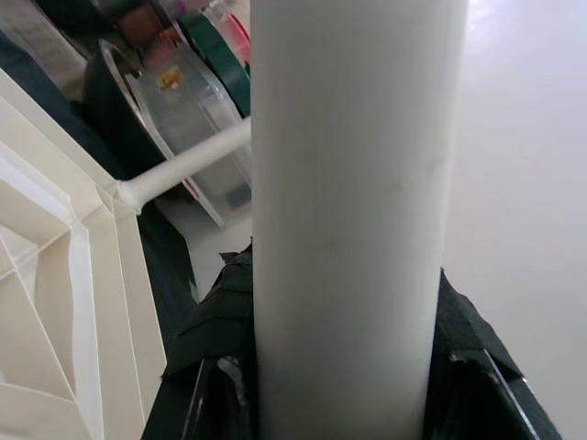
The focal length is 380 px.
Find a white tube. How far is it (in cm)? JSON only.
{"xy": [355, 77], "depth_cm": 5.5}
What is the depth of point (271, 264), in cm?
5.8
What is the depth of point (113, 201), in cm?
48.7
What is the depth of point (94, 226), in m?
0.432
